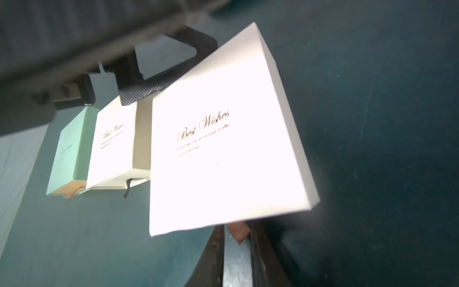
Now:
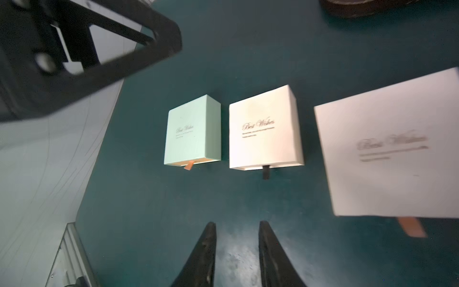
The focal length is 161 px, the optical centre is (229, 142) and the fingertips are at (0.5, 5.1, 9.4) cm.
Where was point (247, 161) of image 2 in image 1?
[100, 176]
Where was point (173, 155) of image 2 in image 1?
[54, 182]
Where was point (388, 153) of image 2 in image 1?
[198, 141]
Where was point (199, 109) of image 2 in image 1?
[79, 123]
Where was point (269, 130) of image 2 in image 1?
[119, 136]
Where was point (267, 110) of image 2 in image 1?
[121, 112]
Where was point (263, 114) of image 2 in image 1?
[118, 117]
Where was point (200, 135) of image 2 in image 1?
[75, 153]
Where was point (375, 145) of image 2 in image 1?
[190, 133]
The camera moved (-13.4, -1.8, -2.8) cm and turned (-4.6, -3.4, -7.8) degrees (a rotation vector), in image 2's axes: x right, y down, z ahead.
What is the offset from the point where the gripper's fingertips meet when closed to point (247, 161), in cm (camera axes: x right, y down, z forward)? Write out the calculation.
In image 1: (100, 176)
Lens distortion: small
Without the rotation = (100, 176) rotated by (4.6, 3.4, 7.8) degrees = (114, 145)
Disparity in x = 114 - 247 = -133 px
Pixels from centre = 114 - 229 = -115 px
Depth = (focal length · move right - pixels from centre · move ahead) / disparity = (161 · (-13.4) - (-115) · (-2.8)) / (-133) = (-2157.4 - 322) / (-133) = -2479.4 / (-133) = 18.6 cm
Right of the camera ≈ 2.0 cm
Down from the camera ≈ 2.0 cm
From the fingertips = (right, down, depth) - fingertips = (2.0, 2.0, 18.6) - (0.5, 5.1, 9.4) = (1.5, -3.1, 9.2) cm
Between the fingers? no
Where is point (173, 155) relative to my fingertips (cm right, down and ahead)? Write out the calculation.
In image 1: (54, 182)
Lens distortion: small
Without the rotation = (54, 182) rotated by (4.6, 3.4, 7.8) degrees = (73, 145)
Disparity in x = 73 - 173 = -100 px
Pixels from centre = 73 - 229 = -156 px
Depth = (focal length · move right - pixels from centre · move ahead) / disparity = (161 · (-13.4) - (-156) · (-2.8)) / (-100) = (-2157.4 - 436.8) / (-100) = -2594.2 / (-100) = 25.9 cm
Right of the camera = (x - centre x) · depth / focal length = (173 - 229) · 25.9 / 161 = -9.0 cm
Down from the camera = (y - centre y) · depth / focal length = (155 - 142) · 25.9 / 161 = 2.1 cm
From the fingertips = (right, down, depth) - fingertips = (-9.0, 2.1, 25.9) - (0.5, 5.1, 9.4) = (-9.5, -3.0, 16.5) cm
Between the fingers? no
